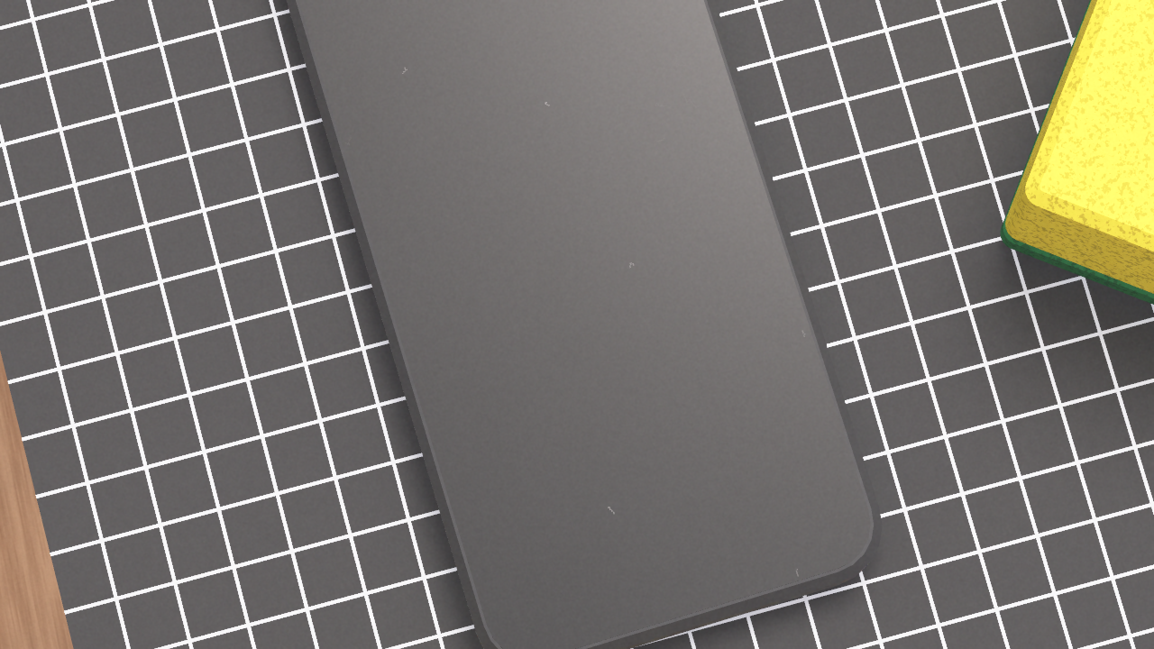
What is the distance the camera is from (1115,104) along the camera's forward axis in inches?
21.61

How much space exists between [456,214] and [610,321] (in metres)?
0.03

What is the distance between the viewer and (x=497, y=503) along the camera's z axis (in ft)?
1.85

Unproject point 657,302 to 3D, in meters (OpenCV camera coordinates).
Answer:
(0.013, -0.004, 0.571)

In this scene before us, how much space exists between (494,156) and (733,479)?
6.7cm

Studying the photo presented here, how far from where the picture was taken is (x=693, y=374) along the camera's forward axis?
0.57 meters

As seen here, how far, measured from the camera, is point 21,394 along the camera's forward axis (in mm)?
576

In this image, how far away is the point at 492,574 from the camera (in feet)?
1.84

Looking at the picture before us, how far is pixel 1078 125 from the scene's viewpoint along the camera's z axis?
0.55 meters

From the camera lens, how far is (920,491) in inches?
22.57

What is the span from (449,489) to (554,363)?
2.7 centimetres

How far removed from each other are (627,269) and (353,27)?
6.1 centimetres

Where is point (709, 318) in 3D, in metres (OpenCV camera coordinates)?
(0.022, -0.001, 0.570)

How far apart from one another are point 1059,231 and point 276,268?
0.425 ft

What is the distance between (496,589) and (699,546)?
0.03 metres

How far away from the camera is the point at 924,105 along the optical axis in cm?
58.5

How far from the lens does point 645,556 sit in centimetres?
56.3

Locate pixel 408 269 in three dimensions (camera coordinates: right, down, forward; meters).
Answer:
(-0.028, -0.009, 0.572)
